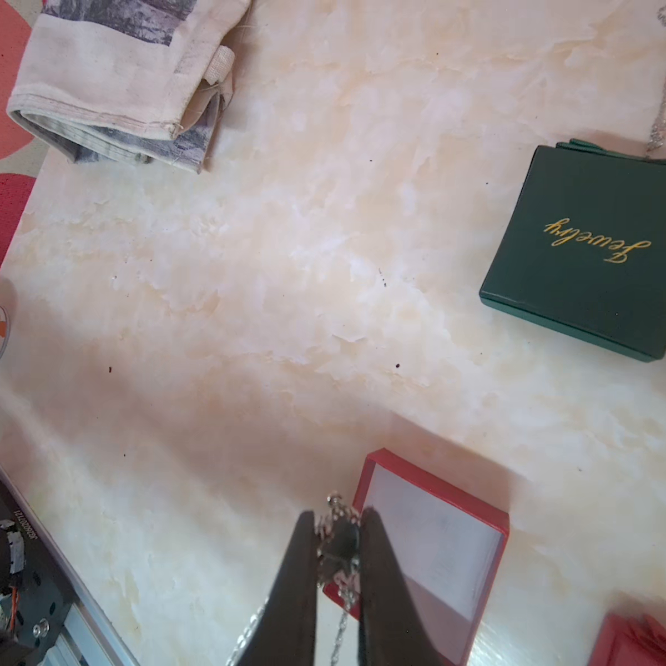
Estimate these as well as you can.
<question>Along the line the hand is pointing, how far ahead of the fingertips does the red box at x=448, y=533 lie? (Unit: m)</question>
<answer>0.084 m in the pointing direction.</answer>
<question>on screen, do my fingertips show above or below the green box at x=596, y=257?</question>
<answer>In the picture, the fingertips are below the green box at x=596, y=257.</answer>
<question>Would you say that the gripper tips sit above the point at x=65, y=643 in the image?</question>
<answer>Yes.</answer>
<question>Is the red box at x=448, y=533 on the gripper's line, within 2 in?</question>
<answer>no</answer>
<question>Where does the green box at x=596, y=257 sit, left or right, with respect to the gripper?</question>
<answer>The answer is right.</answer>
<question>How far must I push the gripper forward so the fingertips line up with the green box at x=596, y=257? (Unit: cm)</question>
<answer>Approx. 11.8 cm.</answer>
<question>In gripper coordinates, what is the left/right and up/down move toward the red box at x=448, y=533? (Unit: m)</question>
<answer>The gripper should go 0.067 m to the right and 0.116 m down.</answer>
